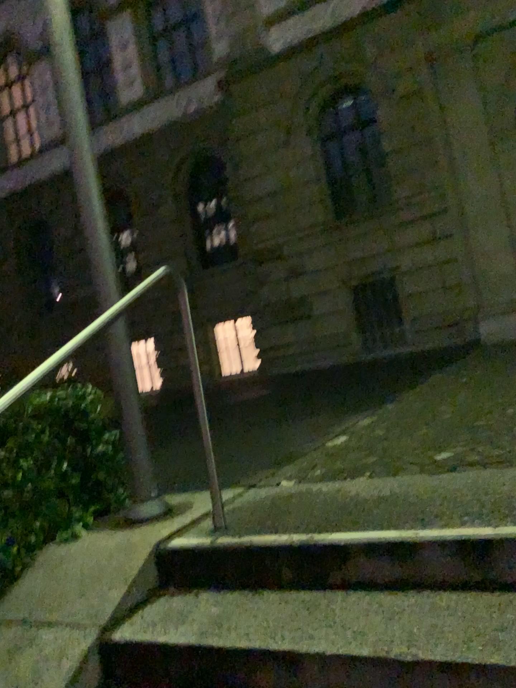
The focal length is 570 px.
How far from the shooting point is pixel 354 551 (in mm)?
1741

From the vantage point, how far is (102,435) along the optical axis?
277 centimetres

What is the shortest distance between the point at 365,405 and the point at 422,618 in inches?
121

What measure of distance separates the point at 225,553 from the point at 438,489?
0.76m

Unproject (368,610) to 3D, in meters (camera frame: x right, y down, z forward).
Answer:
(0.30, 0.74, 1.54)

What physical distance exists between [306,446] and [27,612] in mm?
1759

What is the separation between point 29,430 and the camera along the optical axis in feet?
8.11

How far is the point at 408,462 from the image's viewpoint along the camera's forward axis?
2.46 m

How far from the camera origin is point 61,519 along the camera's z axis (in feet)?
7.98

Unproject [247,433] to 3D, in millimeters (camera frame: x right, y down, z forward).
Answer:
(-69, 702, 4180)

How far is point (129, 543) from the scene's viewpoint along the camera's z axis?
2.08 meters

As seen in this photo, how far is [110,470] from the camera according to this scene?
2748 mm

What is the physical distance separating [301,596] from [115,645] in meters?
0.58

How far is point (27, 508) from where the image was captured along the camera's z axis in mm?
2322

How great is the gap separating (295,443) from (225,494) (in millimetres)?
1134

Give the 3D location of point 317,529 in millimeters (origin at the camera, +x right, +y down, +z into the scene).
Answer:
(194, 620, 1841)

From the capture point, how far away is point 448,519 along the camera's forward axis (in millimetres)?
1699

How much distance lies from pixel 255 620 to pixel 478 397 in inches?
96.8
